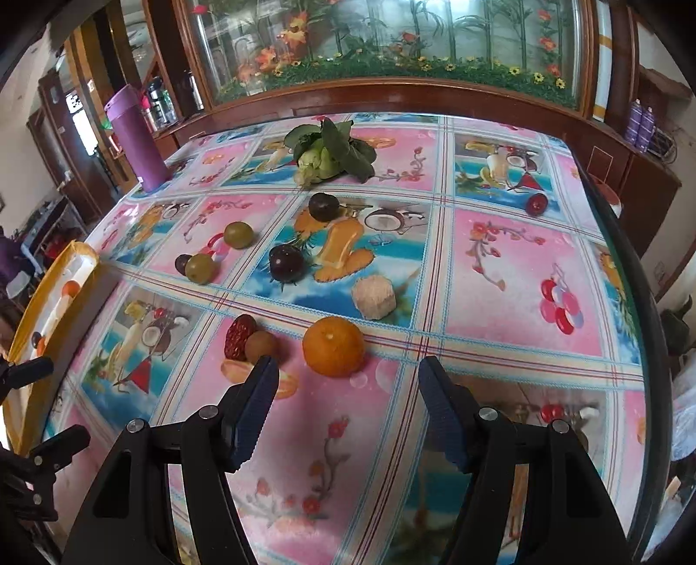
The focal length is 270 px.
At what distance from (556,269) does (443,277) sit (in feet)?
0.326

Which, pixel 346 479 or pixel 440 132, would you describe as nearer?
pixel 346 479

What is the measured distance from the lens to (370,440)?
0.387 feet

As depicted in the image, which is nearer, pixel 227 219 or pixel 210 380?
pixel 210 380

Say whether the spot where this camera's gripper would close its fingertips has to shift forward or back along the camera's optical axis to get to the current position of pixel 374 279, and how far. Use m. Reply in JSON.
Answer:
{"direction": "forward", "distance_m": 0.027}

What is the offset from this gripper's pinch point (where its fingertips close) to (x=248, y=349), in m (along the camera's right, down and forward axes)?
(-0.055, -0.004, 0.009)

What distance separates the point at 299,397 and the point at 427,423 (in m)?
0.069

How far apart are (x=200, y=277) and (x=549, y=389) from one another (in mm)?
253

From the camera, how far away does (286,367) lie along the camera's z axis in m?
0.148

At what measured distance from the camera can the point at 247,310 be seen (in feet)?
0.580

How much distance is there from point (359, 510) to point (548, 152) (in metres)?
0.404

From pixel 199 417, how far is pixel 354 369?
0.090 meters

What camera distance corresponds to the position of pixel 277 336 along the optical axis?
0.162 metres

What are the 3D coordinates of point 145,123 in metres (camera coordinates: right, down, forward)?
(-0.361, -0.301, 0.307)

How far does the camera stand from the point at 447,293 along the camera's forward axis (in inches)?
6.47

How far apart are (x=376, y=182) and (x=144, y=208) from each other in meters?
0.377

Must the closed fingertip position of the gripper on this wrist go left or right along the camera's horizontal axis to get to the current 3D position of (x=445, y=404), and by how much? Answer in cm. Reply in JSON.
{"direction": "right", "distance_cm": 3.3}

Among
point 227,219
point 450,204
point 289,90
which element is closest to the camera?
point 450,204

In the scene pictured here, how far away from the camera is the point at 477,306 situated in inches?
6.10

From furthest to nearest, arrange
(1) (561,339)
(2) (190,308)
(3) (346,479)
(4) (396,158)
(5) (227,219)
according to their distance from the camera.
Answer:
(4) (396,158), (5) (227,219), (2) (190,308), (1) (561,339), (3) (346,479)

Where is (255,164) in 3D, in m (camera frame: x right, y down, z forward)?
(-0.130, -0.180, 0.337)

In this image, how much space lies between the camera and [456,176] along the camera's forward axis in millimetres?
248

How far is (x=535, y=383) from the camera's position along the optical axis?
11.7 cm

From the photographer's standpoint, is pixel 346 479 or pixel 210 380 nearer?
pixel 346 479

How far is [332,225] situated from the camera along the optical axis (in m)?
0.220

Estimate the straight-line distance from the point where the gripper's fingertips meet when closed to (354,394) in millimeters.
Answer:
19

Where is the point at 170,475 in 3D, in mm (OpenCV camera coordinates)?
(-108, 114, 108)
